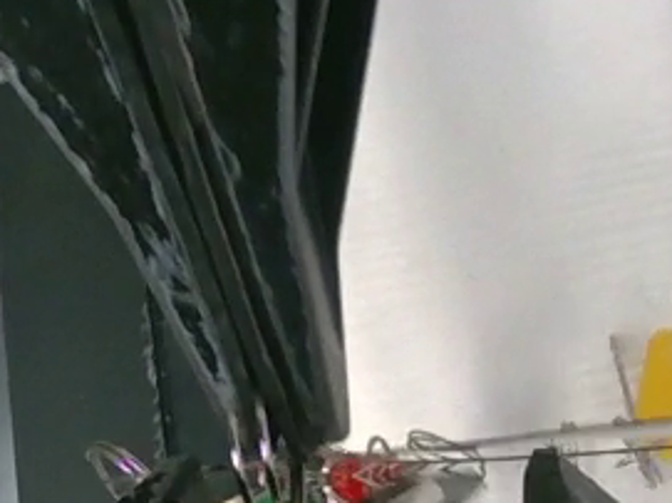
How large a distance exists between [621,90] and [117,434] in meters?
0.225

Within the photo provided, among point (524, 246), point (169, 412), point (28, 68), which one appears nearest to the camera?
point (28, 68)

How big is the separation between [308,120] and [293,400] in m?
0.041

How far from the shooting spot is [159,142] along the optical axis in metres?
0.124

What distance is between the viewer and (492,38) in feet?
1.284

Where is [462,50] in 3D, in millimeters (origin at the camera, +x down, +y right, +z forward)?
(-72, 46, 394)

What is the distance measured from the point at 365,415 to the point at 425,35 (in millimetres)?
141

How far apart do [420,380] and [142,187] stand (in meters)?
0.258

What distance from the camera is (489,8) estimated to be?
39.4 cm

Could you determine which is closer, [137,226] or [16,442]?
[137,226]

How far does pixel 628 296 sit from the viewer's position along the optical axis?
14.05 inches

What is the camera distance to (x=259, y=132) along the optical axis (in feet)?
0.408

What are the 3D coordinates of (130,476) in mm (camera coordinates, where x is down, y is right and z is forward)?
(86, -78, 404)

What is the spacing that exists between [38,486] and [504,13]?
25.3 centimetres

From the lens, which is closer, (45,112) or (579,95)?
(45,112)

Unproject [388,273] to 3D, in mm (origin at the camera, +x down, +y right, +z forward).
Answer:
(9, 19, 387)

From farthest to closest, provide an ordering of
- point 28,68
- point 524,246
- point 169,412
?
point 169,412 > point 524,246 > point 28,68

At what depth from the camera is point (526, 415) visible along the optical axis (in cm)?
36.0

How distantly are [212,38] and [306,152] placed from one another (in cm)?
3.9

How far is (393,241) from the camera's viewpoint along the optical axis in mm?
389

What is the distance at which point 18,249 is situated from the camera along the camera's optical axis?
443 mm

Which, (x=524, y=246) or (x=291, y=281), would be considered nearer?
(x=291, y=281)

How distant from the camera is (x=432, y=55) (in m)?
0.398
